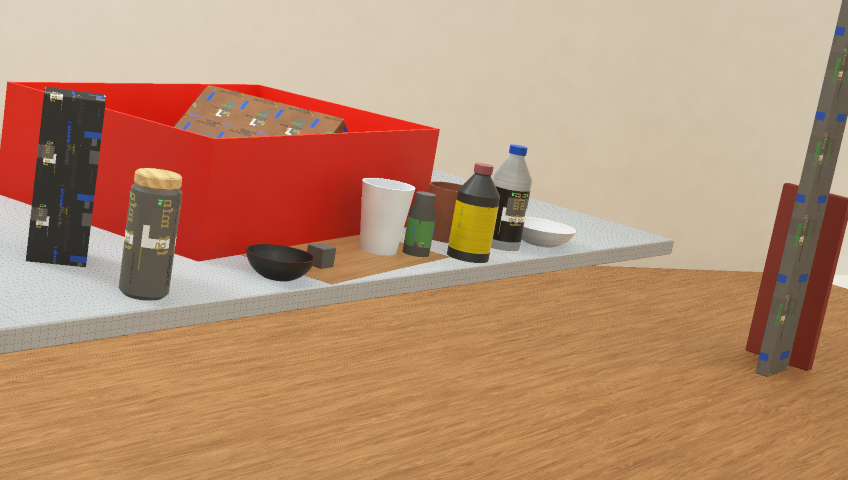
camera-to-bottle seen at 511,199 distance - 7.2 feet
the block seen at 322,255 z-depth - 6.1 feet
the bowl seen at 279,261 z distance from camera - 5.7 feet
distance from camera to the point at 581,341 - 14.5 feet
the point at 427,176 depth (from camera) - 7.4 feet
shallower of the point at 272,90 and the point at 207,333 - The point at 272,90
